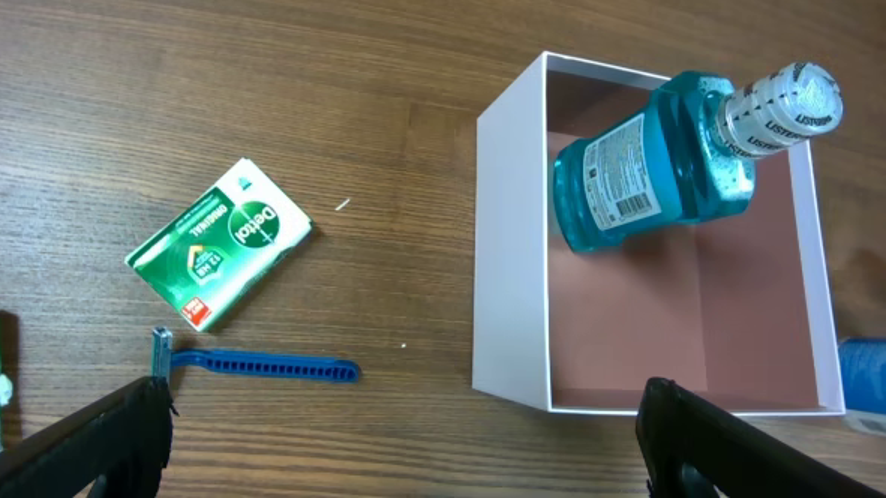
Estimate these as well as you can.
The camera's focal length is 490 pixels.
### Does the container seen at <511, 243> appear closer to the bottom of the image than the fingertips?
No.

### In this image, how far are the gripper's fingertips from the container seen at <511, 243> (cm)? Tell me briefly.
The gap is 19.5 cm.

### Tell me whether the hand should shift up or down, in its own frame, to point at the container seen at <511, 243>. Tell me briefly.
Move the gripper down.

